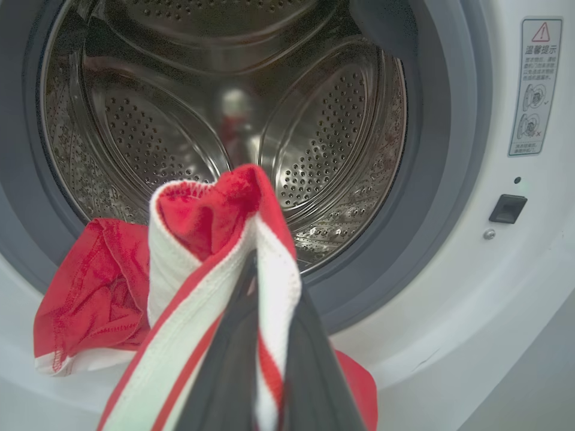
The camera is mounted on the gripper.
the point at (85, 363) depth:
0.20 meters
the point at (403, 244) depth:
0.23 meters
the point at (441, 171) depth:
0.20 meters
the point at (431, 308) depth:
0.27 meters
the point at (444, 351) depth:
0.27 meters
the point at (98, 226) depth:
0.24 meters
